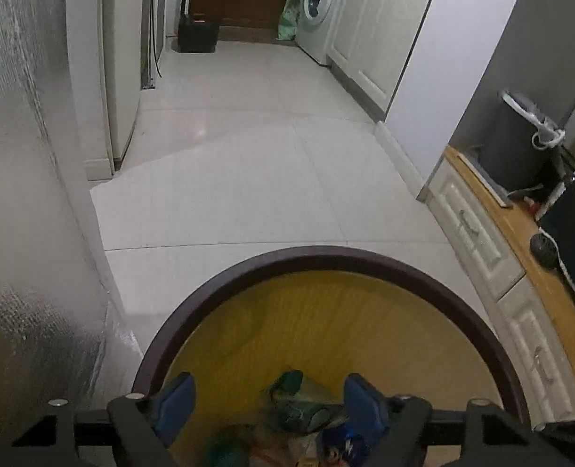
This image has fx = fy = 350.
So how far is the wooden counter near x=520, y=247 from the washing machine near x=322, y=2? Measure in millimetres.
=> About 1962mm.
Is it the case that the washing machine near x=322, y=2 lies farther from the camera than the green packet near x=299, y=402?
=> yes
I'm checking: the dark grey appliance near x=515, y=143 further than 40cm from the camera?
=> yes
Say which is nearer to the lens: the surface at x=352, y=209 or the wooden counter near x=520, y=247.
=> The closer one is the wooden counter near x=520, y=247.
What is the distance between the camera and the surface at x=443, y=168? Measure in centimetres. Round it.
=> 113cm, roughly.
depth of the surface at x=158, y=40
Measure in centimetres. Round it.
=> 157cm or so.
